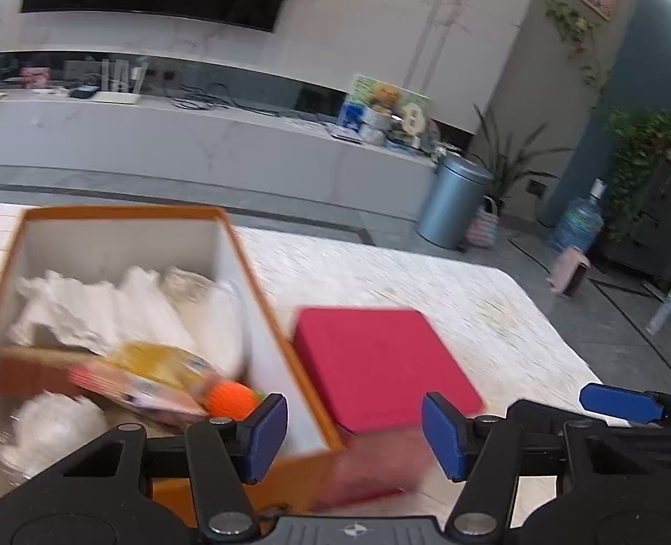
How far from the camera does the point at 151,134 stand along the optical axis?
1.505 metres

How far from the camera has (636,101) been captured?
202.0 centimetres

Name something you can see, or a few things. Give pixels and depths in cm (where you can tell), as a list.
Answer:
- orange knitted ball (233, 396): 29.1 cm
- TV counter (185, 137): 155.0 cm
- bin (451, 204): 177.4 cm
- yellow packet (157, 371)
- crumpled clear bag (51, 427)
- red flat box (381, 366): 28.1 cm

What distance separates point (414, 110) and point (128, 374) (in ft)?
6.294

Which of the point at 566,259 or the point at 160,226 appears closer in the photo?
the point at 160,226

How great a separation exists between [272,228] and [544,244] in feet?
5.972

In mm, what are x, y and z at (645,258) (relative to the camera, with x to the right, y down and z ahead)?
(2282, -152, 2463)

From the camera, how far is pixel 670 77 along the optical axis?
75.85 inches

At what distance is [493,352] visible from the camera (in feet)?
1.806

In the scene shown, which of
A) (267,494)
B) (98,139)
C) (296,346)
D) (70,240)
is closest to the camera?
(267,494)

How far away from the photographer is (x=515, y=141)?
213.5 cm

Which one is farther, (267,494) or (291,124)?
(291,124)

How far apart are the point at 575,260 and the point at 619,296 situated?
2.656 feet

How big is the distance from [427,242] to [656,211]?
1.834m

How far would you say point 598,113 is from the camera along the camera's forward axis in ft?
6.780

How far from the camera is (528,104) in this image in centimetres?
201.1

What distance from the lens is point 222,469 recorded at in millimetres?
75

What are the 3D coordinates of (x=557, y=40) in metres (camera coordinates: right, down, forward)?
(1.196, -1.308, 1.797)
